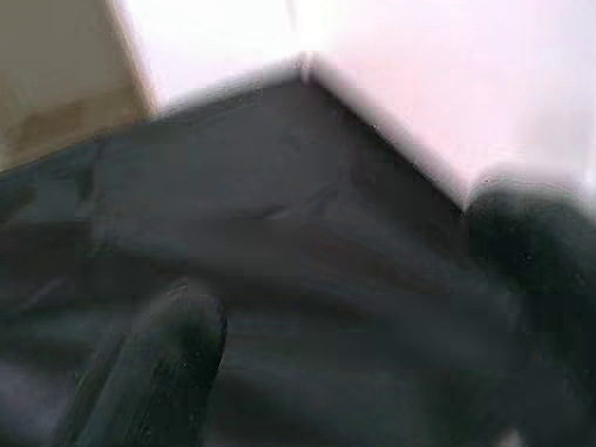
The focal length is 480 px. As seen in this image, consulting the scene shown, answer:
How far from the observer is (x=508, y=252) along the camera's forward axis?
8.6 centimetres

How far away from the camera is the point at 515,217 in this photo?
0.276 feet

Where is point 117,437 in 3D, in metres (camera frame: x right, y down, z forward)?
(-0.024, 0.028, 0.064)

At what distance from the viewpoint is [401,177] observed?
33.0 centimetres

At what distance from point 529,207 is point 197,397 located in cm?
6.6

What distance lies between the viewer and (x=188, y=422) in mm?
78

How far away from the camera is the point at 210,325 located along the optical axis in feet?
0.300

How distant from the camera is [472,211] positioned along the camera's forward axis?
98 mm

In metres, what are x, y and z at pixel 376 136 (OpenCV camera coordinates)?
(0.064, -0.071, 0.388)

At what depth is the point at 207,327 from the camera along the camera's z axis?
0.090 m

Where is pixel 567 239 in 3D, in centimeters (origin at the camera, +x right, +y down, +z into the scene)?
(4.2, 0.3, 7.3)

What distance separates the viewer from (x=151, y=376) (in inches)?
2.86

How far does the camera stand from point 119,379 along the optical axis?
70mm
